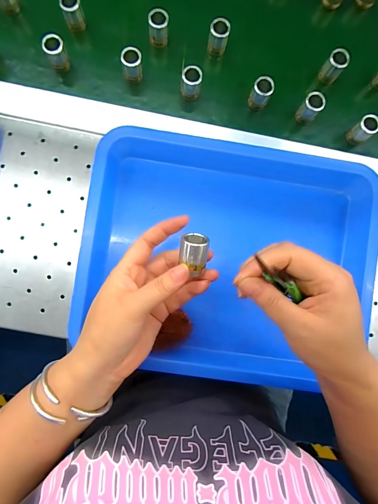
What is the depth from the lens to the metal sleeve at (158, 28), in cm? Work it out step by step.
Edge pixels: (158, 8), (158, 48)
Physical size parallel to the image plane ≈ 4.9 cm
Size in the image = 48 - 8 = 40 px
Focal length ≈ 280 px
Depth = focal length · physical size / size in the image = 280 · 4.9 / 40 = 34.3 cm
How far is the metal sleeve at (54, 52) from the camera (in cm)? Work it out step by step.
Edge pixels: (49, 33), (62, 72)
Physical size parallel to the image plane ≈ 4.9 cm
Size in the image = √((62 - 49)² + (72 - 33)²) = 41 px
Depth = focal length · physical size / size in the image = 280 · 4.9 / 41 = 33.5 cm
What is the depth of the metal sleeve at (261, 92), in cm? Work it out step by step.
Edge pixels: (268, 76), (253, 110)
Physical size parallel to the image plane ≈ 4.5 cm
Size in the image = √((268 - 253)² + (110 - 76)²) = 37 px
Depth = focal length · physical size / size in the image = 280 · 4.5 / 37 = 34.1 cm
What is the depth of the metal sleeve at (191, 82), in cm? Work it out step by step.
Edge pixels: (192, 65), (190, 100)
Physical size parallel to the image plane ≈ 4.3 cm
Size in the image = √((192 - 190)² + (100 - 65)²) = 35 px
Depth = focal length · physical size / size in the image = 280 · 4.3 / 35 = 34.4 cm
